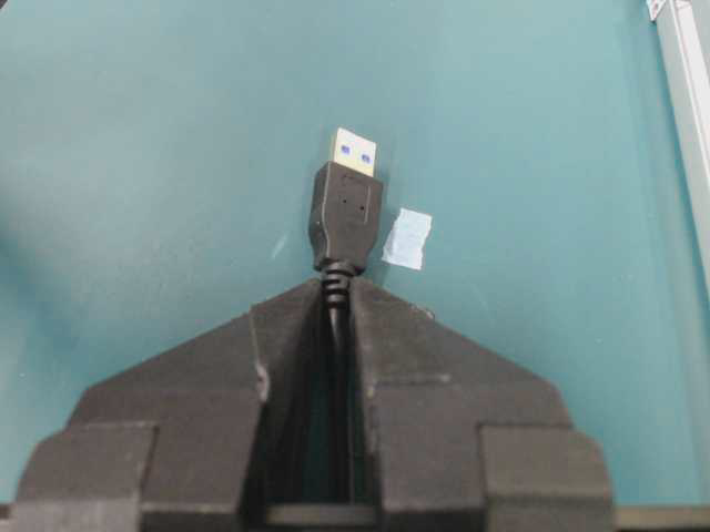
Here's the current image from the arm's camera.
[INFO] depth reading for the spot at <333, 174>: 162 millimeters.
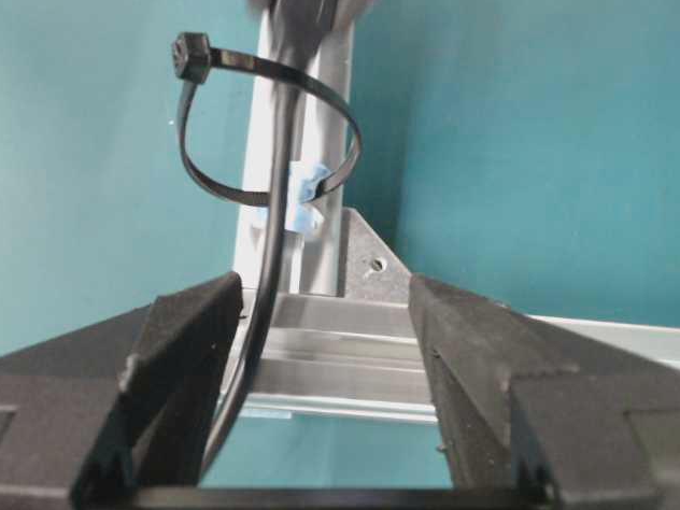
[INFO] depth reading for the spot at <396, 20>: 264 millimeters.
